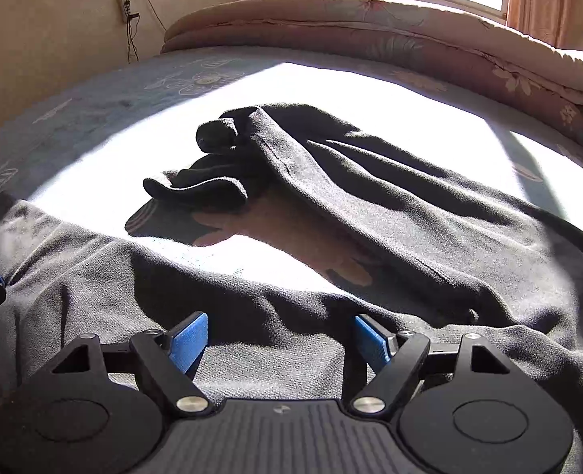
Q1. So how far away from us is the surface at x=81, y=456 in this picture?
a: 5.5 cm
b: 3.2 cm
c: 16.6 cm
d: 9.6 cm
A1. b

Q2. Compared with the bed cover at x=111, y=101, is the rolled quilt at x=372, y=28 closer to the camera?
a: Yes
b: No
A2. b

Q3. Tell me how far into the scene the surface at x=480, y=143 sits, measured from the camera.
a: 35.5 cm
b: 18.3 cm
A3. a

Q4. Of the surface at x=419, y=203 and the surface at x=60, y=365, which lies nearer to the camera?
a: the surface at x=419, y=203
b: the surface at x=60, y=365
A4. b

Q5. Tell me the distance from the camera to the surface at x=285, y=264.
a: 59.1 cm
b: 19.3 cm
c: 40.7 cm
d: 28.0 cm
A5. b

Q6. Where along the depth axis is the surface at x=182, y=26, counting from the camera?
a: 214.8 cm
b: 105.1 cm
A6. b

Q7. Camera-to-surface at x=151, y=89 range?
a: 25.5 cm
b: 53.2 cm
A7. b

